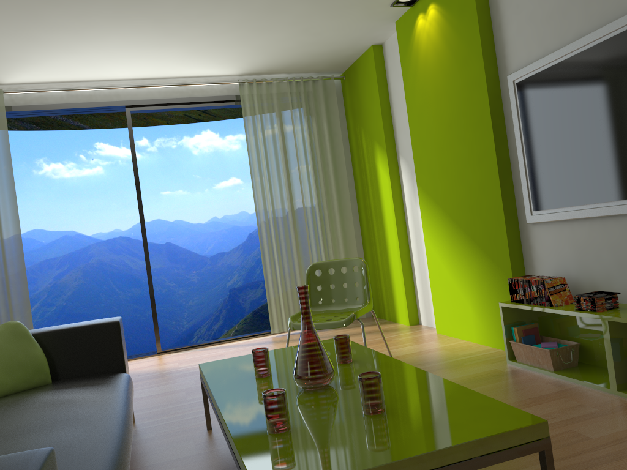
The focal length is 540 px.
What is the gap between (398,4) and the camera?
4213 millimetres

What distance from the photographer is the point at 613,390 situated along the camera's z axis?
8.46ft

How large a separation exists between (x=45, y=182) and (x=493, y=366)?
9689 millimetres

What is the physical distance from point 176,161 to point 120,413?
978 centimetres

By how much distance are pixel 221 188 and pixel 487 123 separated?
28.2 feet

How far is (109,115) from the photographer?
36.3ft

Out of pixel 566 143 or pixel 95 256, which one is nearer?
pixel 566 143

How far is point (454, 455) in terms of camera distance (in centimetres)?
140

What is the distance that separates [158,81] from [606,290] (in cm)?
428

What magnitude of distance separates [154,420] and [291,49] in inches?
131

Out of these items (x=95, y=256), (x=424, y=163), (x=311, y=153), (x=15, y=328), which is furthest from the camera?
(x=95, y=256)

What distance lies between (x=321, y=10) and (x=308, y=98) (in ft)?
5.18

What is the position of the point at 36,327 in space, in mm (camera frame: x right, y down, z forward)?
(-5206, 1743, 10203)

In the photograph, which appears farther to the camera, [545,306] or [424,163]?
[424,163]

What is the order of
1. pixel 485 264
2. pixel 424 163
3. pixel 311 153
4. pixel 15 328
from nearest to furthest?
1. pixel 15 328
2. pixel 485 264
3. pixel 424 163
4. pixel 311 153

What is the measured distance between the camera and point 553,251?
326 cm

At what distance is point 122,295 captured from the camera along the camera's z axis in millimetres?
10959

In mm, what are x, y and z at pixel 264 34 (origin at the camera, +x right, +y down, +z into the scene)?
(-400, -1647, 4459)

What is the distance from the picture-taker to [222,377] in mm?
2476

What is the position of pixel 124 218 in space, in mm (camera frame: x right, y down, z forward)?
(-3844, -343, 11049)

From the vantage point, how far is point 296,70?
18.1 feet

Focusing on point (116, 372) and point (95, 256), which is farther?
point (95, 256)

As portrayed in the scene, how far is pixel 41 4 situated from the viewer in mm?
3474
